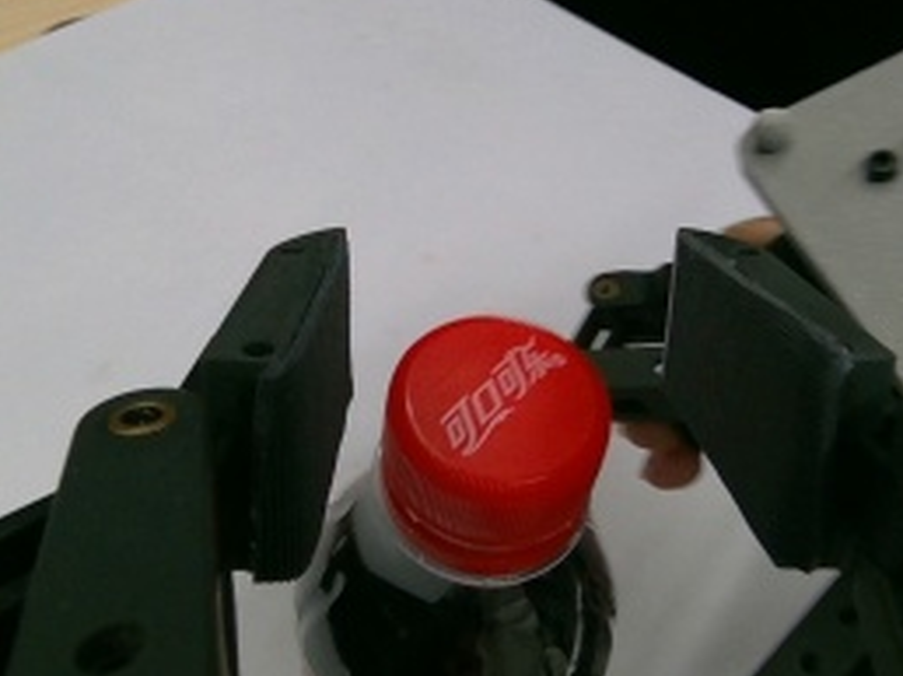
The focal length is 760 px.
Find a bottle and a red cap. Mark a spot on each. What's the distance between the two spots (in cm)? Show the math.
Bottle: at (477, 453), depth ≈ 9.0 cm
Red cap: at (498, 401), depth ≈ 9.6 cm
Gap across the image ≈ 0.6 cm
Depth gap = 9.6 − 9.0 = 0.6 cm
Straight-line distance = √(gap across the image² + depth gap²) = √(0.6² + 0.6²) = 0.8 cm
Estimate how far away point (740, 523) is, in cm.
30.9
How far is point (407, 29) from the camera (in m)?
0.494
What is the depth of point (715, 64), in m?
0.811
